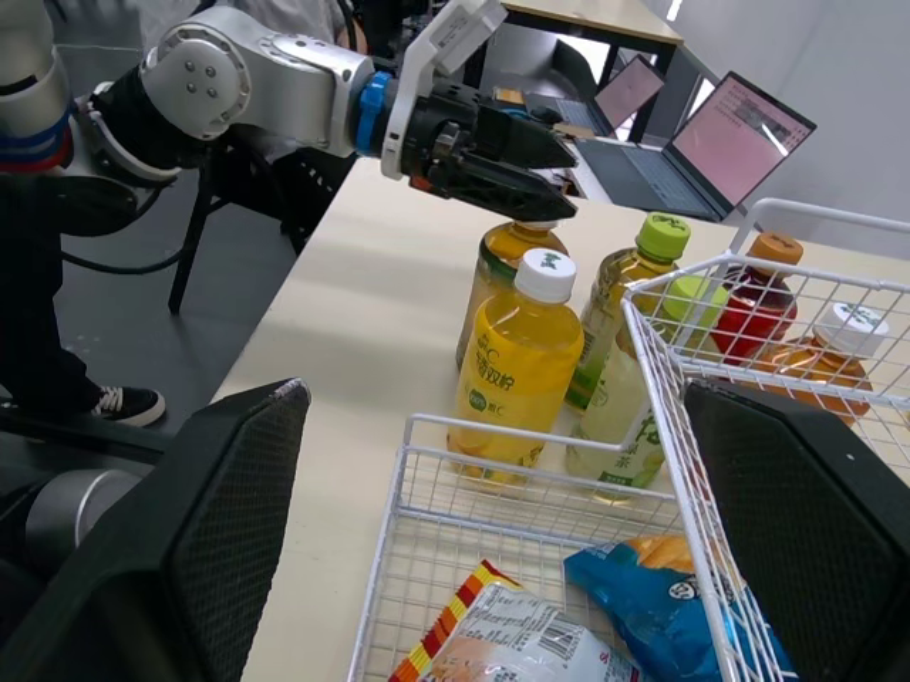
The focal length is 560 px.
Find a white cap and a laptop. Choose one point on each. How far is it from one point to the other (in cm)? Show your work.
White cap: pixel (545, 277), depth: about 28.3 cm
Laptop: pixel (741, 134), depth: about 108.2 cm
Difference in the image plane: about 63.9 cm
Depth difference = 108.2 - 28.3 = 79.9 cm
Distance = sqrt(difference in the image plane^2 + depth difference^2) = sqrt(63.9^2 + 79.9^2) = 102.3 cm
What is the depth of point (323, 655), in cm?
27.5
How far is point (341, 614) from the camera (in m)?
0.291
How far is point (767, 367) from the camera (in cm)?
32.3
